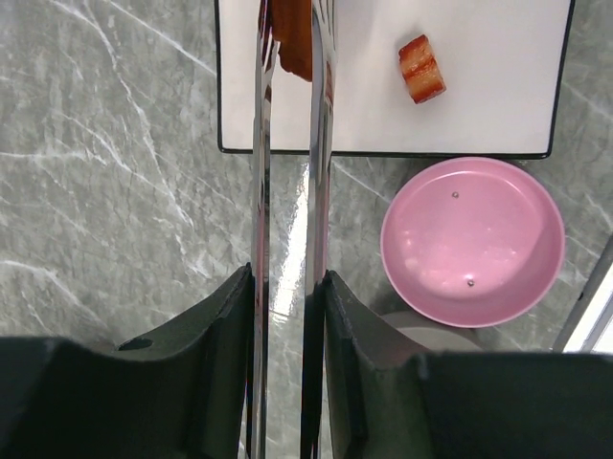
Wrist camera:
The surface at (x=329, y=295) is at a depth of 11.5 centimetres.
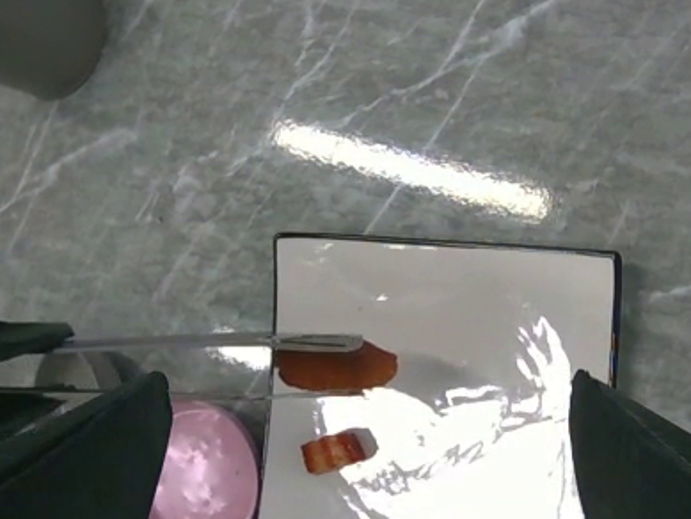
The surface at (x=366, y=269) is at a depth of 42.9 centimetres.
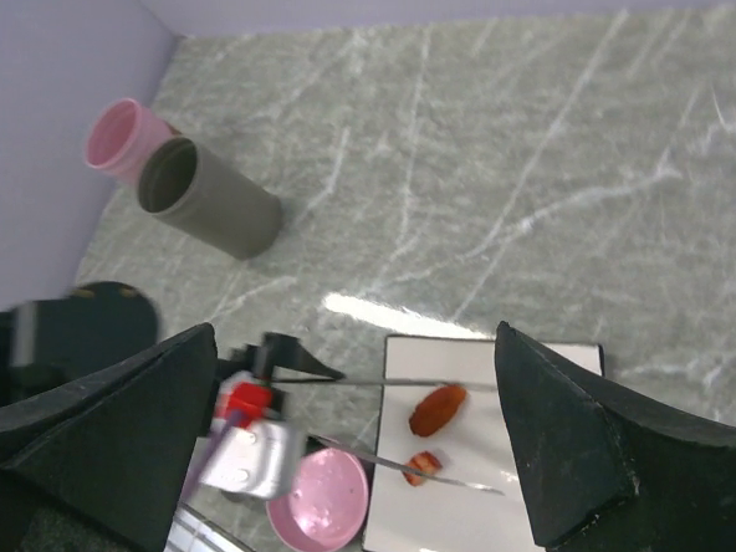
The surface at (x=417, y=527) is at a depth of 46.1 centimetres.
